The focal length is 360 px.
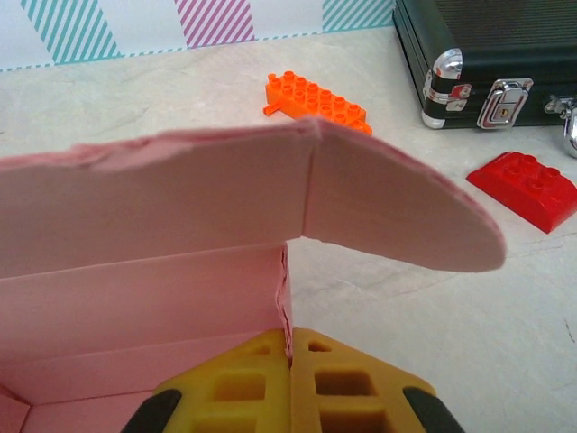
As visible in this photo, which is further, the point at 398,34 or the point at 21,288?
the point at 398,34

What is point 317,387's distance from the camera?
0.232 feet

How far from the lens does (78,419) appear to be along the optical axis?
17.2 centimetres

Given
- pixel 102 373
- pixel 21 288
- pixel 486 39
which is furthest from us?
pixel 486 39

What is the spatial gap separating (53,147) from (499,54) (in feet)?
1.240

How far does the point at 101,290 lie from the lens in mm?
98

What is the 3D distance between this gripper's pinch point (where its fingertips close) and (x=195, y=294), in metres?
0.033

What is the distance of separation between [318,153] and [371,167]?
11mm

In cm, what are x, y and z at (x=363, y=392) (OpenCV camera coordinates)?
(1.6, 3.5, 7.0)

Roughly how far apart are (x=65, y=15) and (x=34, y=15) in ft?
0.112

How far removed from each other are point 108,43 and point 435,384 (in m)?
0.498

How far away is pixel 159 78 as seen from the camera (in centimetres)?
39.1

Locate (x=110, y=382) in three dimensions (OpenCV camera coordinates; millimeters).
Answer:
(-80, 75, 161)

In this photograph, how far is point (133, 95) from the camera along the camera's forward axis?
1.222 feet

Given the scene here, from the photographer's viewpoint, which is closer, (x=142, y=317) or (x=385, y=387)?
(x=385, y=387)

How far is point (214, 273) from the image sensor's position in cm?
9.7

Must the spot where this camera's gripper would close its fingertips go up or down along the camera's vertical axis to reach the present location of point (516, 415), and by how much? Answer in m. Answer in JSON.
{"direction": "down", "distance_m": 0.059}

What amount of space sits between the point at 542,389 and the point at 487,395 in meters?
0.027

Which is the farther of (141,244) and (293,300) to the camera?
(293,300)

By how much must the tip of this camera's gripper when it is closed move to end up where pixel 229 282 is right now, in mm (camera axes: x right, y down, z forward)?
(-17, -17, 8)

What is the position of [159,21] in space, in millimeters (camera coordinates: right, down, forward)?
(-151, -237, 424)

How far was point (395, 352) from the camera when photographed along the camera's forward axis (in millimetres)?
189

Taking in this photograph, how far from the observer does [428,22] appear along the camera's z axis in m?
0.285

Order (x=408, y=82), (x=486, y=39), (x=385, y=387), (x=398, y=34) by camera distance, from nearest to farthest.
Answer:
1. (x=385, y=387)
2. (x=486, y=39)
3. (x=408, y=82)
4. (x=398, y=34)

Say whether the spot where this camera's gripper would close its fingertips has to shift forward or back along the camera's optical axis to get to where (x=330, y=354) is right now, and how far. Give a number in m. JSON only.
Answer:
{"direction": "back", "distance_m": 0.017}

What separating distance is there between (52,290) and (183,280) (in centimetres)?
3.6

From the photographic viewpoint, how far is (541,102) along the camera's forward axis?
0.858 feet
